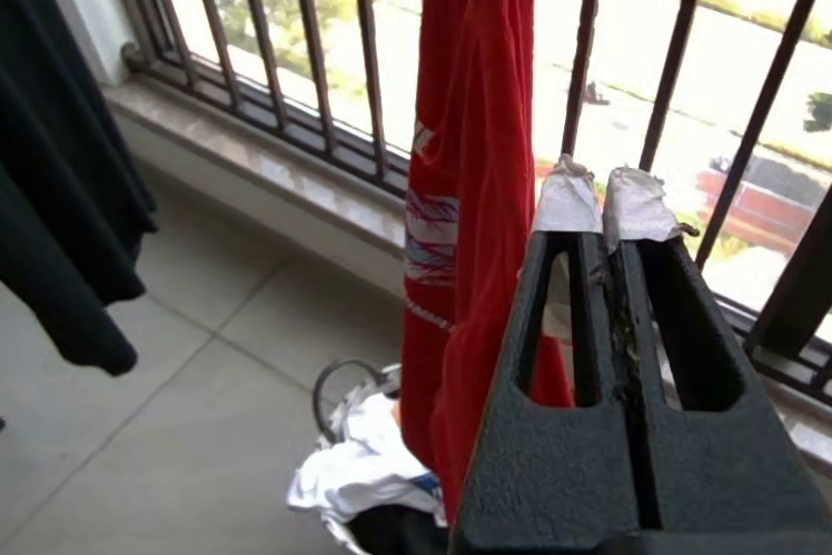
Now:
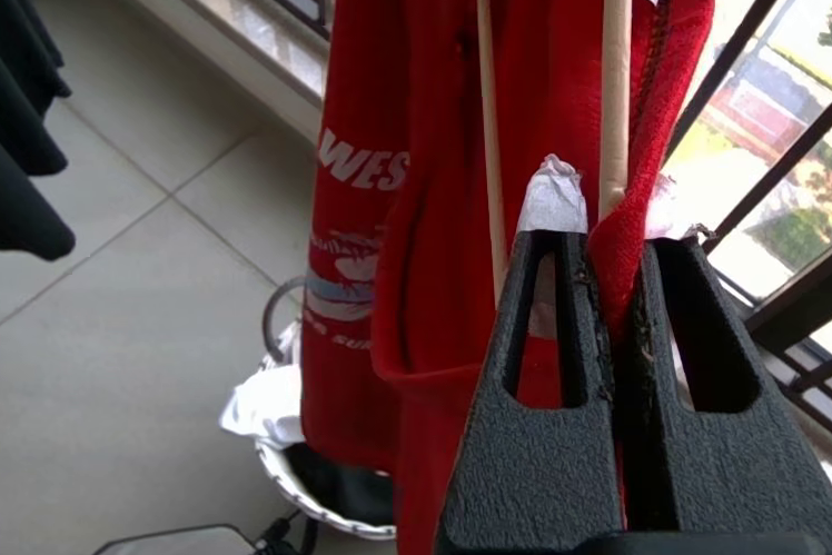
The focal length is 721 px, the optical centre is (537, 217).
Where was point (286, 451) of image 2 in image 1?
[350, 523]
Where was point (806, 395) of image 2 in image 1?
[827, 388]
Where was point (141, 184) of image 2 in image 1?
[188, 328]
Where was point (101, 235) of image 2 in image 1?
[157, 380]
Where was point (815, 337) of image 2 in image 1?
[818, 331]
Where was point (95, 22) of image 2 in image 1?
hidden
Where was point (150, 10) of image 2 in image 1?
[180, 178]
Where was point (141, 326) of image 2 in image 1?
[202, 454]
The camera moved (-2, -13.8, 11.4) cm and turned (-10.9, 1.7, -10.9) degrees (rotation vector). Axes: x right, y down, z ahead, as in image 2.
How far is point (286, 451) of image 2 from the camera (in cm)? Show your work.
Same point in image 1: (350, 523)
Lens distortion: small
With the camera's turn undone = (350, 523) rotated by (10.9, -1.7, 10.9) degrees = (298, 334)
Disparity in y = 334 - 451 = -117 px
Pixels from centre = 334 - 217 = 117 px
Depth = (focal length * move down - pixels from centre * move ahead) / disparity = (721 * (-13.8) - 117 * 11.4) / (-117) = (-9949.8 - 1333.8) / (-117) = -11283.6 / (-117) = 96.4 cm
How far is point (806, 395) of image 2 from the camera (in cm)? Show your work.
Same point in image 1: (827, 388)
Lens distortion: small
With the camera's turn undone = (827, 388) rotated by (10.9, -1.7, 10.9) degrees = (770, 295)
Disparity in y = 295 - 395 = -100 px
Pixels from centre = 295 - 217 = 78 px
Depth = (focal length * move down - pixels from centre * move ahead) / disparity = (721 * (-13.8) - 78 * 11.4) / (-100) = (-9949.8 - 889.2) / (-100) = -10839 / (-100) = 108.4 cm
